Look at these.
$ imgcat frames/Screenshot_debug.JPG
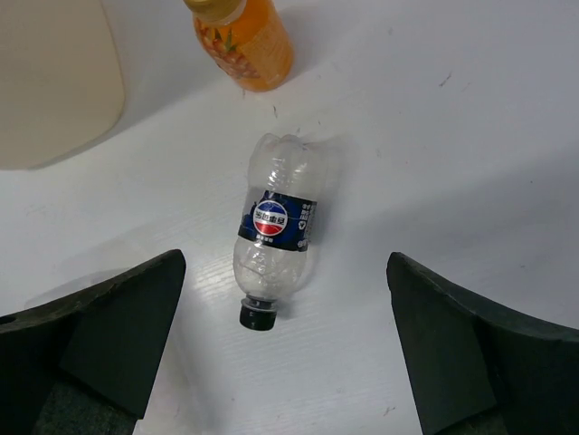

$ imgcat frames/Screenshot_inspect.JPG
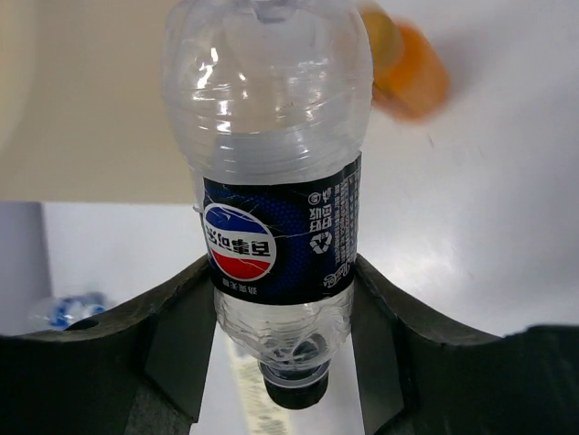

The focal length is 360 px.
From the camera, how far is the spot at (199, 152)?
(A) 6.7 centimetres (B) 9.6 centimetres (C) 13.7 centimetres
B
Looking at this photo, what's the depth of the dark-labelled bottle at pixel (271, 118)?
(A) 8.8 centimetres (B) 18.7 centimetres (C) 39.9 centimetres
A
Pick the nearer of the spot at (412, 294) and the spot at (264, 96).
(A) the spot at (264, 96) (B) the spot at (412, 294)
A
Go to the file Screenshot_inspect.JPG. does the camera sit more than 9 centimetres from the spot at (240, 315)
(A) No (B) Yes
B
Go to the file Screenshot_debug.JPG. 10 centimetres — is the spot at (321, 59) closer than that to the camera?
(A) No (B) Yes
A
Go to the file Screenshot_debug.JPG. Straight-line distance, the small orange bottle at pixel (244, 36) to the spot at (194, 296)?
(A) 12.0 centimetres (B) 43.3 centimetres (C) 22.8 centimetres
C
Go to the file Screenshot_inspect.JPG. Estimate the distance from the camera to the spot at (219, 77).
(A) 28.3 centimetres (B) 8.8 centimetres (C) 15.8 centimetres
B
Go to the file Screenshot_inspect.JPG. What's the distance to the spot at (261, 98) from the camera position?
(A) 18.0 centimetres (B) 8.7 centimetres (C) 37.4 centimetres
B
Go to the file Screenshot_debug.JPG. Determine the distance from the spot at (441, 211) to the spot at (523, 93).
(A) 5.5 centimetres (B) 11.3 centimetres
B
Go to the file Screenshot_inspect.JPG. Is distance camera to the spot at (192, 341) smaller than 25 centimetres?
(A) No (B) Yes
B
